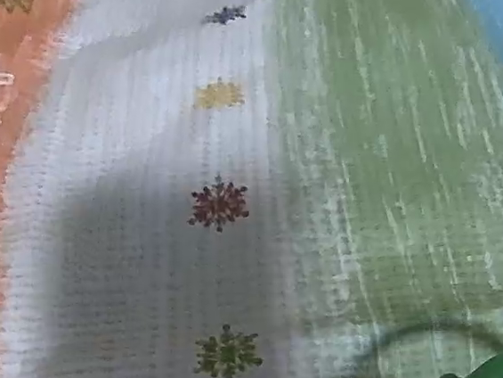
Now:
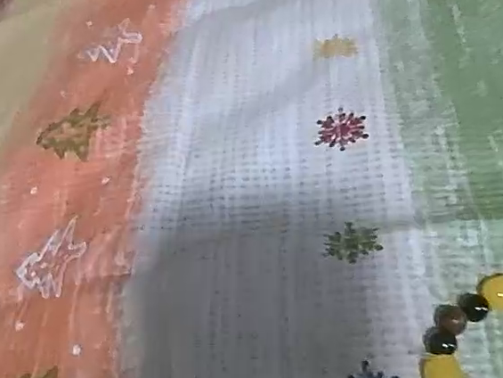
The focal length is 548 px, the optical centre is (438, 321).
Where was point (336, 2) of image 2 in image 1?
[225, 35]
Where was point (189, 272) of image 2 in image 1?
out of view
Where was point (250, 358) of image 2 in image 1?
out of view
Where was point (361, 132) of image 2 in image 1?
[240, 208]
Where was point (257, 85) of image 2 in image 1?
[128, 144]
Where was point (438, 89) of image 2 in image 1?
[332, 149]
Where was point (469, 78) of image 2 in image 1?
[369, 134]
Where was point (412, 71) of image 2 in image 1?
[304, 126]
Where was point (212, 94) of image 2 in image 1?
[79, 156]
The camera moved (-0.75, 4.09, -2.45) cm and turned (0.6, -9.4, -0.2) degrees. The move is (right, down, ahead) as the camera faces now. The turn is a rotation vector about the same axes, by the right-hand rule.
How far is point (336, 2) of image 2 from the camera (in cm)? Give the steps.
Match in image 1: (225, 35)
Lens distortion: too large to triangulate
Depth by eye ≈ 26.1 cm
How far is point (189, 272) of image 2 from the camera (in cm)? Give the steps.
Match in image 1: out of view, so can't triangulate
Depth by eye ≈ 18.8 cm
